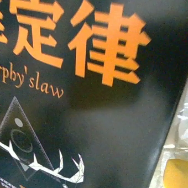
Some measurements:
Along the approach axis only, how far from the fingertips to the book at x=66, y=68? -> 0.021m.
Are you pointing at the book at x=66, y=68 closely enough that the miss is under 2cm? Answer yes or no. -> No.
